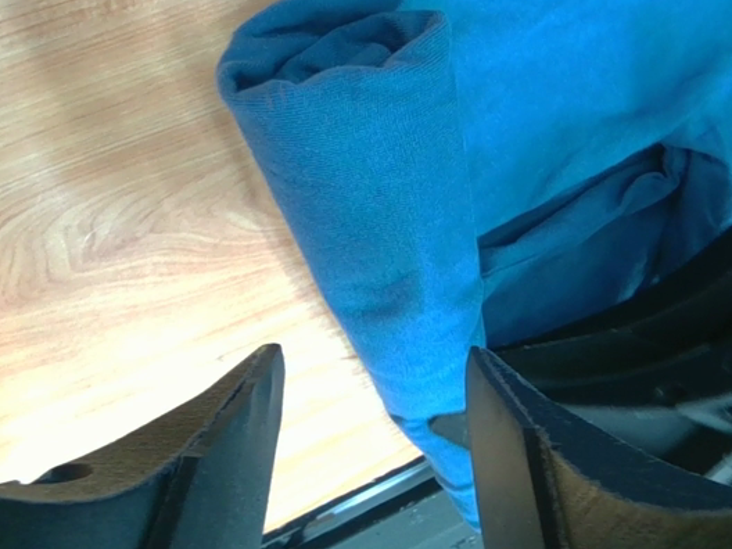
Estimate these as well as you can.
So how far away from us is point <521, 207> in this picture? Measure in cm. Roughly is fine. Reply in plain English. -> Point <521, 207> is at a depth of 21 centimetres.
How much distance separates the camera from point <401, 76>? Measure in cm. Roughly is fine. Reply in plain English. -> Relative to the camera, point <401, 76> sits at a depth of 13 centimetres.
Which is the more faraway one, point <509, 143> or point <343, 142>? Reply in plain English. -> When point <509, 143> and point <343, 142> are compared by camera distance, the farther is point <509, 143>.
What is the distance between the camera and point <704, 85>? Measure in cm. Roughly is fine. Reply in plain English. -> The z-distance from the camera to point <704, 85> is 21 centimetres.
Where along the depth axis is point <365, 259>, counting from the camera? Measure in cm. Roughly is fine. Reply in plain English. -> The distance between the lens and point <365, 259> is 16 centimetres.
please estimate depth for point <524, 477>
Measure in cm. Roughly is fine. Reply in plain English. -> In camera coordinates, point <524, 477> has a depth of 9 centimetres.
